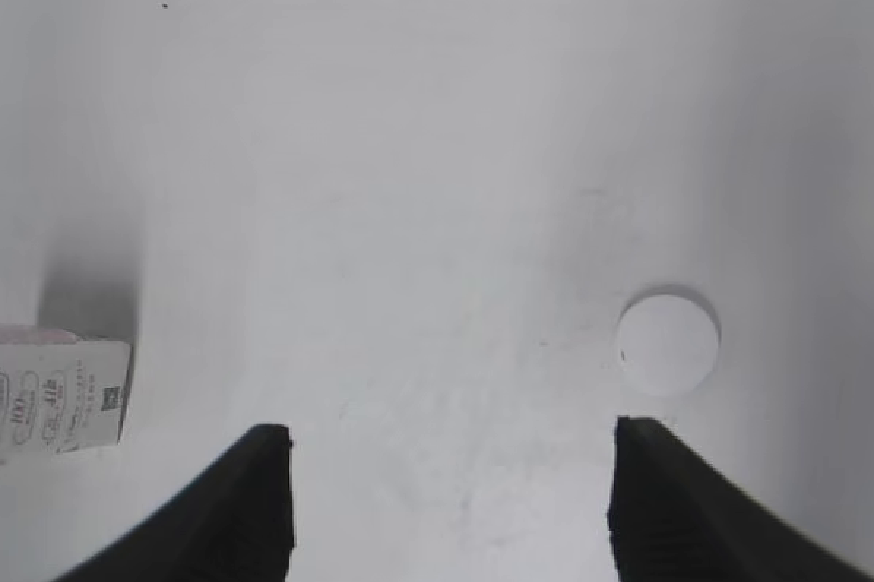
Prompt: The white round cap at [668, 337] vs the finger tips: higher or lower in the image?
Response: higher

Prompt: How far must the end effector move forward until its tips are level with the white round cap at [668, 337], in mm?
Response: 150 millimetres

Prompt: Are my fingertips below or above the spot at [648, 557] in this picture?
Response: above

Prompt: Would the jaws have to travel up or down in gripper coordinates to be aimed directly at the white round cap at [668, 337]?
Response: down

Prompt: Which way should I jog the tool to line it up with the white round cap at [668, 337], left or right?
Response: right

